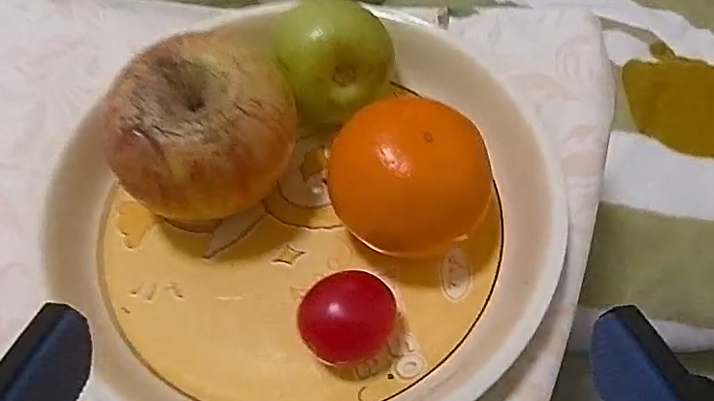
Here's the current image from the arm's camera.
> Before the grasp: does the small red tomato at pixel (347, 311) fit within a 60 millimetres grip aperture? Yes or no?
yes
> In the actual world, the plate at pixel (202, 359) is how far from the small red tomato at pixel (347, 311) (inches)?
2.4
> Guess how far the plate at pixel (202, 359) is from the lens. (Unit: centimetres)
20.1
